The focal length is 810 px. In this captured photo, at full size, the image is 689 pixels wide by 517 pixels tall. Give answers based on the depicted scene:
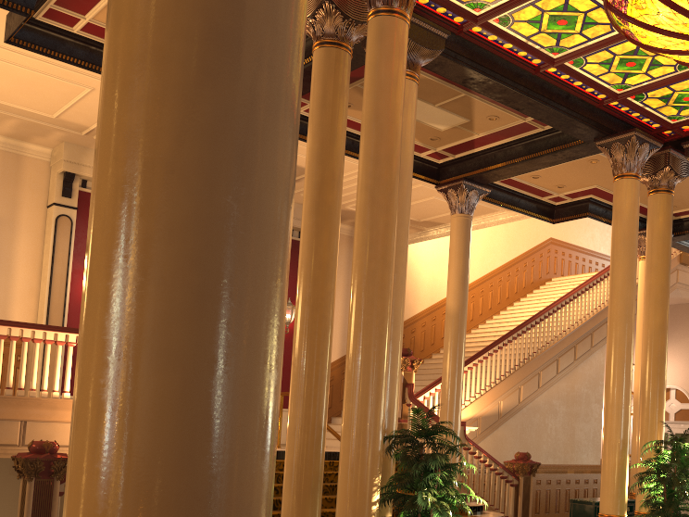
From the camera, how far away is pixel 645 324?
421 inches

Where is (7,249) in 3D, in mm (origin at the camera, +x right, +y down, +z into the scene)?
(-5367, -70, 14049)

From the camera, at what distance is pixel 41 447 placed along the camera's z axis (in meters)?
8.88

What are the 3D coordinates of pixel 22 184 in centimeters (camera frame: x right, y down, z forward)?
(-520, -112, 1435)

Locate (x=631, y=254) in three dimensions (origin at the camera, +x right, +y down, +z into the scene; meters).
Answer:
(3.74, -0.08, 10.28)

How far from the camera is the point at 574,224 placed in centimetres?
2296

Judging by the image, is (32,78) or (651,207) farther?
(32,78)

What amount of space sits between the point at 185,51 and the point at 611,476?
31.3ft

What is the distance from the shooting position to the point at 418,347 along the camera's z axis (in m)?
18.9

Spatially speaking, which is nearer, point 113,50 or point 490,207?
point 113,50

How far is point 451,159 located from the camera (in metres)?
13.0

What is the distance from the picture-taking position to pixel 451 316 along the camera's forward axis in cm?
1273

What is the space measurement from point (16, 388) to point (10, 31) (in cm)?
633

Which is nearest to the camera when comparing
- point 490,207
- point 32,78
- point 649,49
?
point 649,49

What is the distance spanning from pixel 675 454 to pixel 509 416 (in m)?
6.06

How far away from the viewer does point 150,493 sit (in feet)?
4.23

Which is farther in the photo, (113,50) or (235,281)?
(113,50)

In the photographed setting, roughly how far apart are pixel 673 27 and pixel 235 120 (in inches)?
284

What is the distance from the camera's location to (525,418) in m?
15.3

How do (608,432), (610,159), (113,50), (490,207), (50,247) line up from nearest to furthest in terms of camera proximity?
(113,50), (608,432), (610,159), (50,247), (490,207)

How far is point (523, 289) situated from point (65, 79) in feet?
43.1

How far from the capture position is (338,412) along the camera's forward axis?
681 inches

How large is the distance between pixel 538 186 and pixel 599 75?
4380mm
